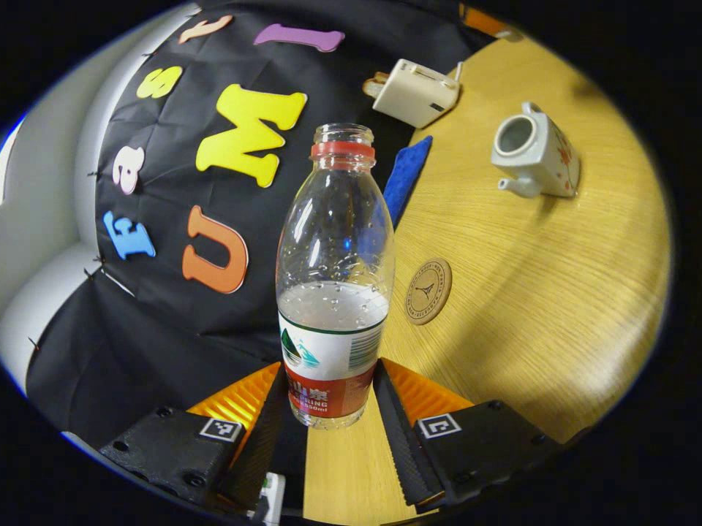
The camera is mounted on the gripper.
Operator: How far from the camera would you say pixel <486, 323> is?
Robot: I'd say 7.3in.
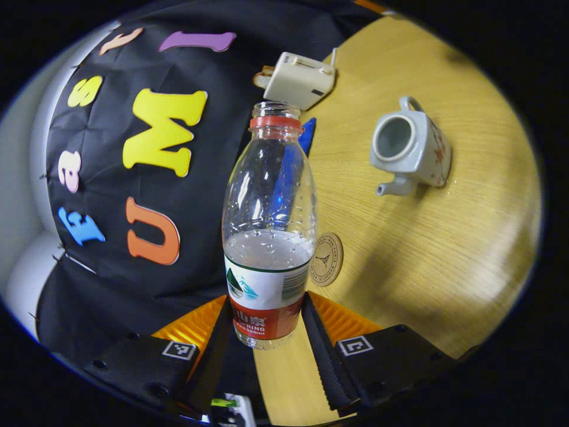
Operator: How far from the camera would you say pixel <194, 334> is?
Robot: I'd say 2.9in.
